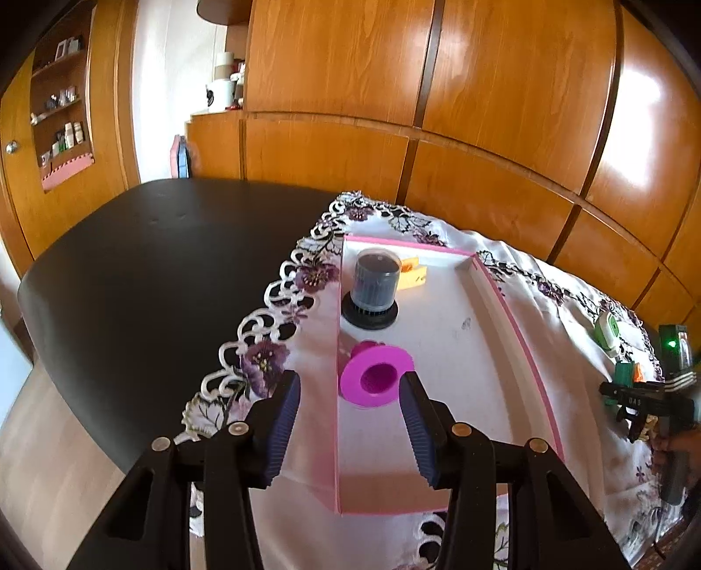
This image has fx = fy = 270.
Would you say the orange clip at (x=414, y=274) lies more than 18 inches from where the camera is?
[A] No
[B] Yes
[A]
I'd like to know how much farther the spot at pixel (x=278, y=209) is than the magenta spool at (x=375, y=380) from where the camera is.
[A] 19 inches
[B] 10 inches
[B]
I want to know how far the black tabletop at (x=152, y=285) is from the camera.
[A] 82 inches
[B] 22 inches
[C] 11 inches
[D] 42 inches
[C]
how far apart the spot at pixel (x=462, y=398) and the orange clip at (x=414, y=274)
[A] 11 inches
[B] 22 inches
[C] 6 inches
[C]
